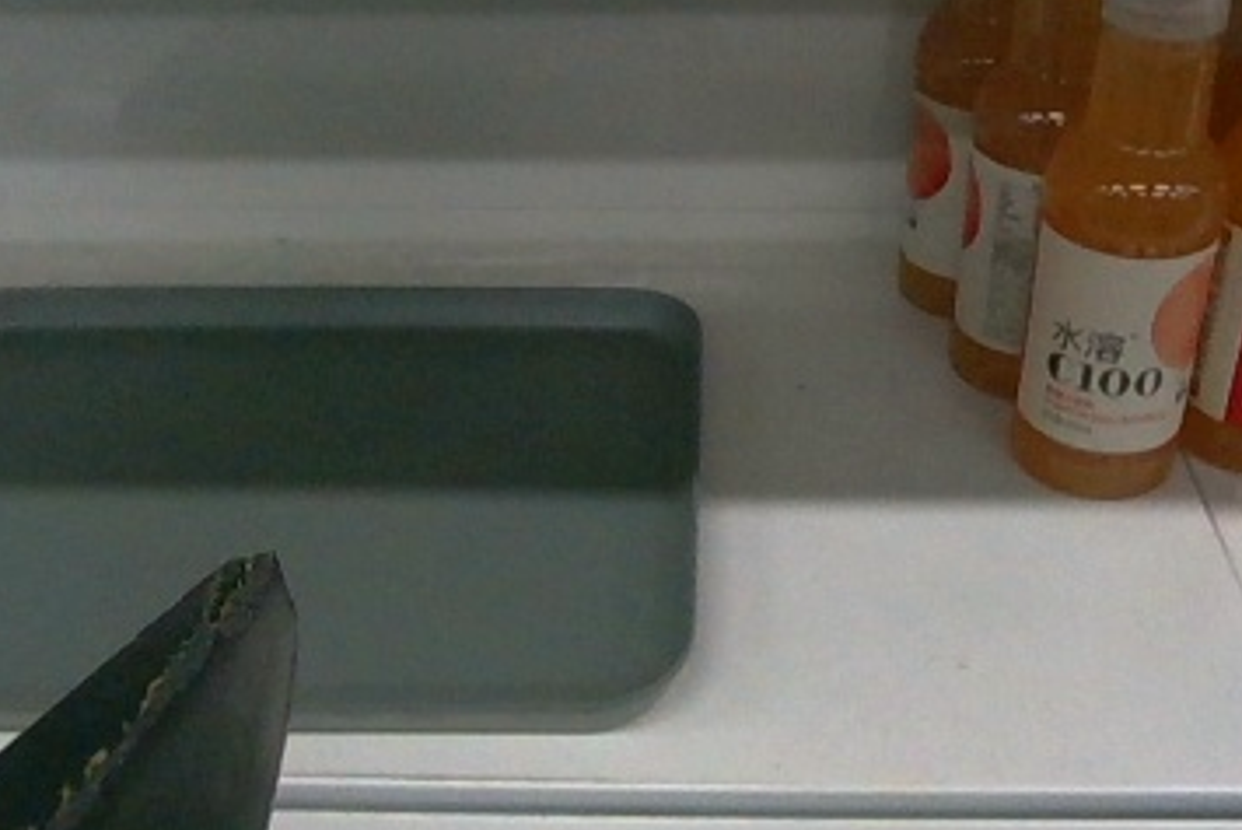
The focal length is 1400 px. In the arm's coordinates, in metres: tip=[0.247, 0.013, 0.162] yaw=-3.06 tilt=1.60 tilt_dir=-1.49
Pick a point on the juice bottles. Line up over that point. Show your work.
Juice bottles: at (1240, 274)
Where the gripper would land: below the picture
Error right in the picture ~ 0.174 m
Error up in the picture ~ 0.364 m
Picture right, in the arm's axes = (cos(yaw), sin(yaw)) = (cos(-3.06), sin(-3.06)) = (-0.997, -0.082)
Picture up, in the arm's axes = (-sin(yaw), cos(yaw)) = (0.082, -0.997)
Move = error right * picture right + error up * picture up = 0.174 * (-0.997, -0.082) + 0.364 * (0.082, -0.997) = (-0.144, -0.377) m
New position = tip + move = (0.247, 0.013) + (-0.144, -0.377) = (0.103, -0.364) m
Length of the move = sqrt((-0.144)**2 + (-0.377)**2) = 0.404 m
Lined up to begin with (within 0.02 m)? 0.404 >= 0.02, so no
